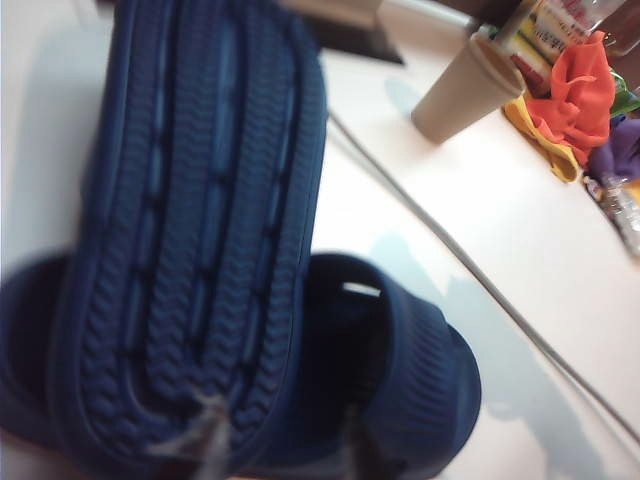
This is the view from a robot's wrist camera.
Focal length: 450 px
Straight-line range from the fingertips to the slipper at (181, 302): 9cm.
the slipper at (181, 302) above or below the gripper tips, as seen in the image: Above.
